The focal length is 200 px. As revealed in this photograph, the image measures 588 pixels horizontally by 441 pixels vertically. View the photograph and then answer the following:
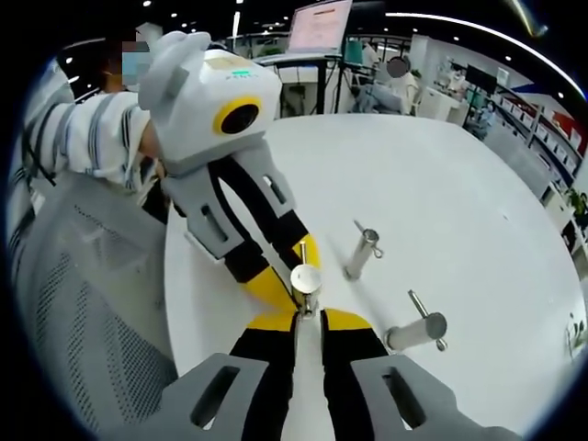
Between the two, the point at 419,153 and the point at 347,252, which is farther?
the point at 419,153

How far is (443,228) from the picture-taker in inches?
8.87

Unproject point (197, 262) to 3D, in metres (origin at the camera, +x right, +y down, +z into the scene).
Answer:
(-0.115, 0.040, 0.187)

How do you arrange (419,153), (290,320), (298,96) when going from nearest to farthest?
1. (290,320)
2. (419,153)
3. (298,96)

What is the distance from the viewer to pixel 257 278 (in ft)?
0.385

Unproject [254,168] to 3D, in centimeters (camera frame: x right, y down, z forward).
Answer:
(-3.4, -4.0, 13.2)

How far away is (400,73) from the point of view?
4.894 ft

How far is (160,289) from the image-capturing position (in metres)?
0.169

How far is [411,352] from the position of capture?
0.130 meters

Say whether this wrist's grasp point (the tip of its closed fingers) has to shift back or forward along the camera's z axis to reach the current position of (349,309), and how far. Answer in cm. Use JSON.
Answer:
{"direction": "forward", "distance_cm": 3.6}

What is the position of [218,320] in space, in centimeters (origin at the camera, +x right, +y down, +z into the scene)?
(-7.7, 8.6, 15.0)

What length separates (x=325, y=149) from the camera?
340 millimetres

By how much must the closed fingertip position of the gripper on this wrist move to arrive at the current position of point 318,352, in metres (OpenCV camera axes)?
(0.009, 0.044, 0.011)

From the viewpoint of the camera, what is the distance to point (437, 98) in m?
1.958

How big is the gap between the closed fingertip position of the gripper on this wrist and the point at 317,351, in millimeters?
45

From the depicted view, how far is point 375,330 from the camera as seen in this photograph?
0.147 m

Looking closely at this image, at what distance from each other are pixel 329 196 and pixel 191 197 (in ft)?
0.613

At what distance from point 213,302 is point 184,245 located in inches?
3.30

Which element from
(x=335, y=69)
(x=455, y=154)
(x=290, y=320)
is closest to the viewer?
(x=290, y=320)

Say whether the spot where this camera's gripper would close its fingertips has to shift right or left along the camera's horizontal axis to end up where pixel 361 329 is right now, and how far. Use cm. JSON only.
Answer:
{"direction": "right", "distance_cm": 2.4}

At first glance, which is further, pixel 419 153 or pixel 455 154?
pixel 455 154

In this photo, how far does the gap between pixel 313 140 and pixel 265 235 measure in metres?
0.285

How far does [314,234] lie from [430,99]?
10.926ft

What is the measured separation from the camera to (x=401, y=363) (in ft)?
0.159

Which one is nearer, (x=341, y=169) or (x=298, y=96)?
(x=341, y=169)

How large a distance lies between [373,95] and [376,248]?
2.138 meters

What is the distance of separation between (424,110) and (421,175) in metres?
3.106
